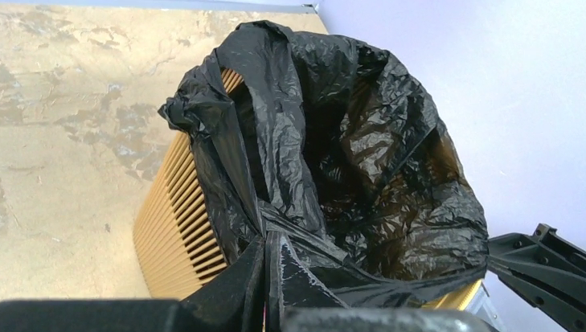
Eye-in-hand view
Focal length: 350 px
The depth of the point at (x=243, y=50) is 0.227 metres.
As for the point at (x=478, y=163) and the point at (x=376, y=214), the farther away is the point at (x=478, y=163).
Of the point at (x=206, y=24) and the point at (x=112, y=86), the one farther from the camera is the point at (x=206, y=24).
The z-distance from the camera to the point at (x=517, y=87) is 0.658 metres.
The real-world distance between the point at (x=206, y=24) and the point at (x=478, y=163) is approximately 0.623 metres.
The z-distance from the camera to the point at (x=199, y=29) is 0.634 metres.
